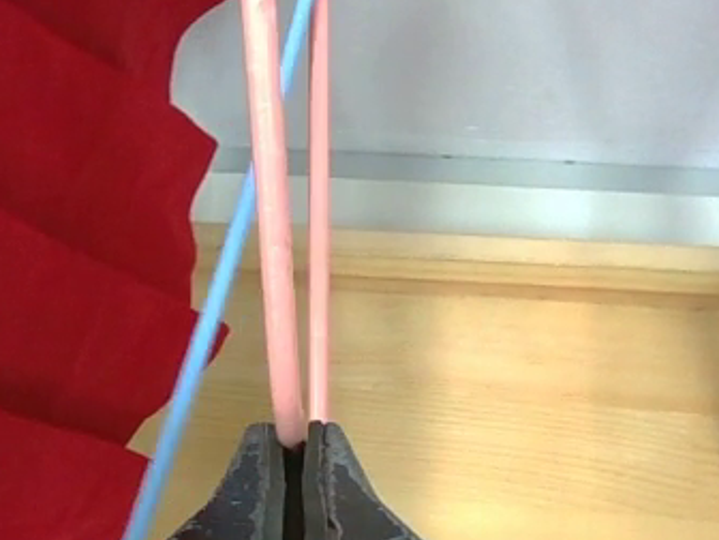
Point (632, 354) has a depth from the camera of 53.7 cm.
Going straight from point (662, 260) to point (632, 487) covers 12.9 cm.
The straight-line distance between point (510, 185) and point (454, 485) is 20.0 cm.
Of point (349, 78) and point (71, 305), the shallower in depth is point (71, 305).
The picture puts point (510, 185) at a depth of 59.9 cm.
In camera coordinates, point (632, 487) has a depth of 50.2 cm.
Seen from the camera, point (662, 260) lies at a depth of 53.6 cm.
